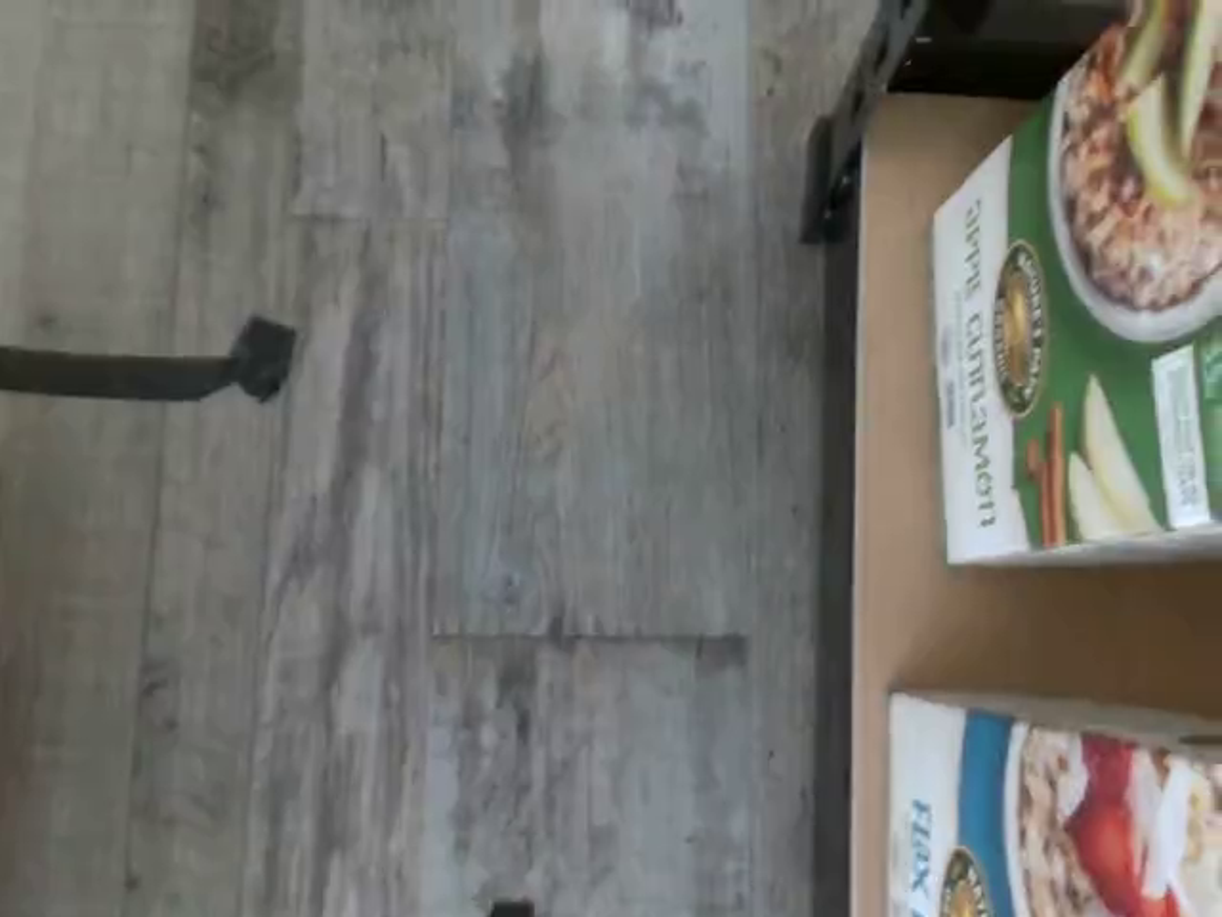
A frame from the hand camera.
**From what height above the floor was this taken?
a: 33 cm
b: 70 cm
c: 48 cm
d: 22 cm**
c

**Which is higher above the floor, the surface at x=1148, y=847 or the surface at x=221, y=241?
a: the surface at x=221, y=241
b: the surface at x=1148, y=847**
b

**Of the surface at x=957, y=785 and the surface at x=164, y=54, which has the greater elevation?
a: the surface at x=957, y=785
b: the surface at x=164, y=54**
a

